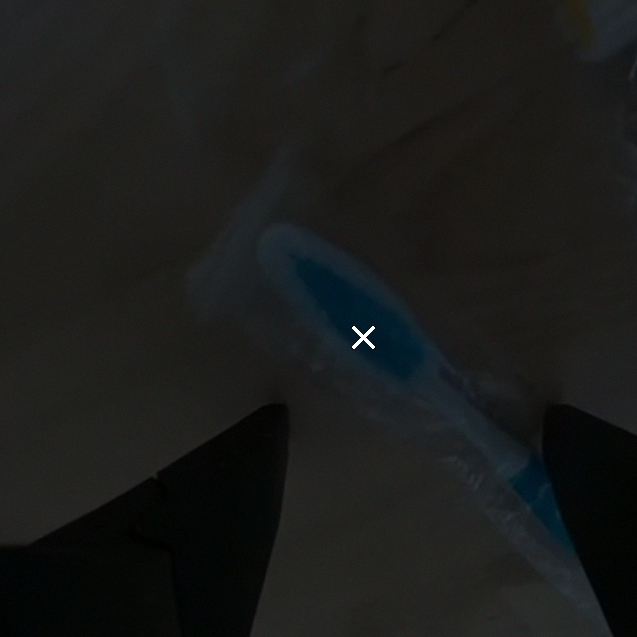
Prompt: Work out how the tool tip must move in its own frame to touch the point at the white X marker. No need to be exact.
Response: Left: 1 centimeter; up: 2 centimeters; forward: 0 centimeters

